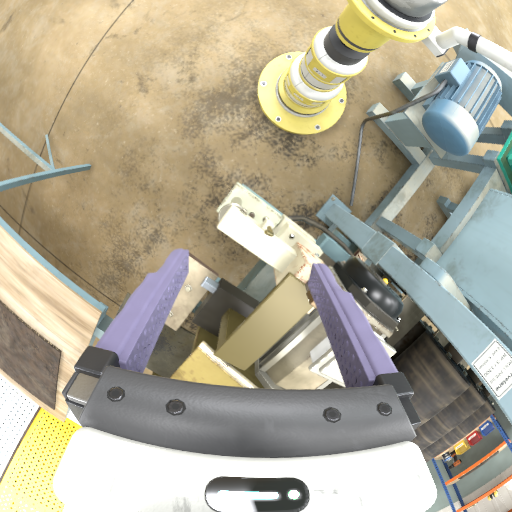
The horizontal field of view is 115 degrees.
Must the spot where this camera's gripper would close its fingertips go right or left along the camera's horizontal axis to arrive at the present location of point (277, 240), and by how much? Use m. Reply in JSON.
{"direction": "right", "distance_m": 0.033}

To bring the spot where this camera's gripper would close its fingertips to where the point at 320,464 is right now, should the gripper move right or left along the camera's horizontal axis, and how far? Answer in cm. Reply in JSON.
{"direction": "right", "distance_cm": 1.7}

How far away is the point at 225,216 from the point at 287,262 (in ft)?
0.35

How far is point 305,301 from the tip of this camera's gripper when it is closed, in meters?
0.19

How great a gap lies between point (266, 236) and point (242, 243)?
0.03 m

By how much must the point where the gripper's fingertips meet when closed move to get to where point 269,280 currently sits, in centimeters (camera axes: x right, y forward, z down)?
(3.3, 37.8, 4.5)

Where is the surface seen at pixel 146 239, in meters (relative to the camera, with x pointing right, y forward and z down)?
(-0.594, 1.300, -0.090)

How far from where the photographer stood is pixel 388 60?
3.057ft

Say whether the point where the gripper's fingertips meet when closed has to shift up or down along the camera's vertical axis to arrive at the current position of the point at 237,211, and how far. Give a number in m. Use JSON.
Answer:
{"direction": "up", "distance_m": 0.066}

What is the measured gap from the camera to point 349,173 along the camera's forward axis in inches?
46.54

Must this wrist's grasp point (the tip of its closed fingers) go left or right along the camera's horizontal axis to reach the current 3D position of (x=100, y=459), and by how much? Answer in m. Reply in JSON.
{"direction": "left", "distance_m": 0.026}

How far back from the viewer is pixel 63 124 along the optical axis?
1.02 meters

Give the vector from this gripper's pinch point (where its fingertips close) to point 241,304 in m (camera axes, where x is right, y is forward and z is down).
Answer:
(-0.022, 0.288, 0.080)

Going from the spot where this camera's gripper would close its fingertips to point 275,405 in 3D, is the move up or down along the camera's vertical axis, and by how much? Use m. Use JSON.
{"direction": "down", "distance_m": 0.028}

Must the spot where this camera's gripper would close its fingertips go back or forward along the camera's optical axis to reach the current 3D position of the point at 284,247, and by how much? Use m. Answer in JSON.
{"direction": "forward", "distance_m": 0.181}

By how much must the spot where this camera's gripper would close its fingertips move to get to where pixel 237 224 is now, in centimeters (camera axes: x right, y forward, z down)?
(-2.0, 16.7, -4.9)

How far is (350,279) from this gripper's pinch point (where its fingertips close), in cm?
28.6

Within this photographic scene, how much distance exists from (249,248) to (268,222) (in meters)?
0.04

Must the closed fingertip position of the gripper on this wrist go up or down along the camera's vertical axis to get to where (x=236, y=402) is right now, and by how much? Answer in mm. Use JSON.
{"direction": "down", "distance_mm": 27}

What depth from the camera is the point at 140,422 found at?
0.04m
